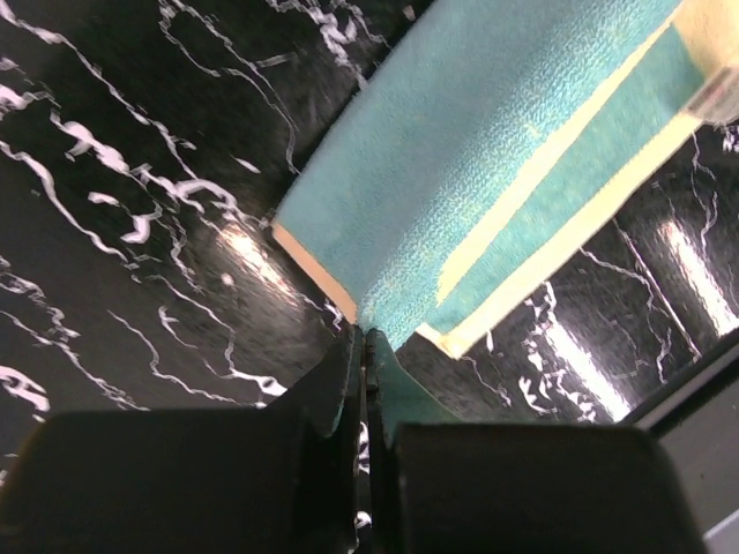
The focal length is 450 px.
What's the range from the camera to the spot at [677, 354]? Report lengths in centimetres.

The camera is 30.3 centimetres from the spot at [677, 354].

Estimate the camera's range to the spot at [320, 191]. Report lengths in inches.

The depth is 7.9 inches.

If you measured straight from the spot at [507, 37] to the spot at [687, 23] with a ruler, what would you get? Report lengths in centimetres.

About 13.7 centimetres, straight-line.

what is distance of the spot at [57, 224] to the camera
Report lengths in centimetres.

About 21.0 centimetres from the camera.

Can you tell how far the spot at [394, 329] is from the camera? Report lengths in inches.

Depth: 6.0 inches.

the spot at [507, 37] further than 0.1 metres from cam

yes

